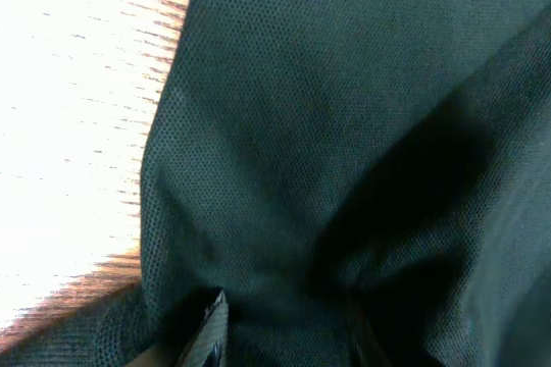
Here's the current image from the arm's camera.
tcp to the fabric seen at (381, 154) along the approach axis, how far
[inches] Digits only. 0.7
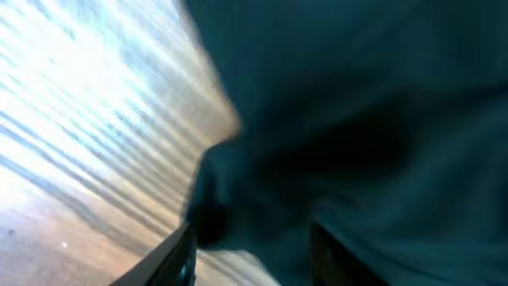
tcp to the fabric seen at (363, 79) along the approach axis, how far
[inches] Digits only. 1.6
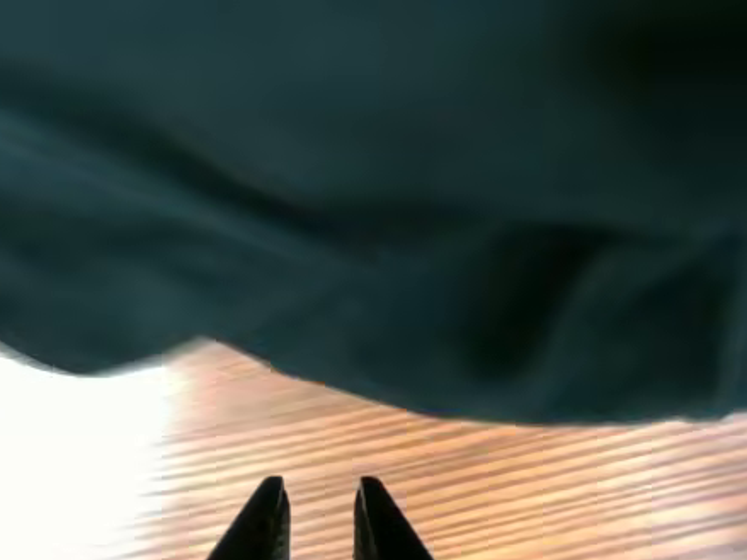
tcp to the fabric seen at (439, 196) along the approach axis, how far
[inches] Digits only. 3.6
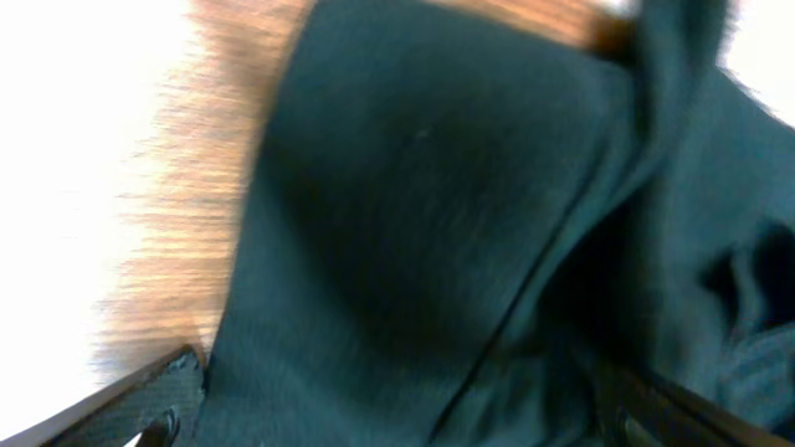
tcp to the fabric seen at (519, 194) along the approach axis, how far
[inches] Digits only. 0.8
